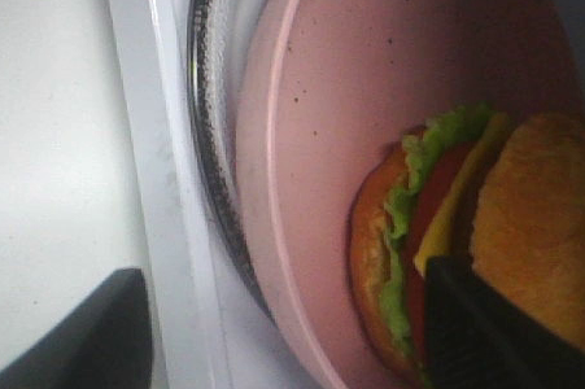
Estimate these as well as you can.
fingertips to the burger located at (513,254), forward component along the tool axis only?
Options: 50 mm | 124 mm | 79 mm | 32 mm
79 mm
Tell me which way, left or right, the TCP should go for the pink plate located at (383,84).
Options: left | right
right
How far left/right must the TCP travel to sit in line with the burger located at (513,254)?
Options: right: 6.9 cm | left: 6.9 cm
right: 6.9 cm
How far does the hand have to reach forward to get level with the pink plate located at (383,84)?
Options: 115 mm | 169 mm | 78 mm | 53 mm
169 mm
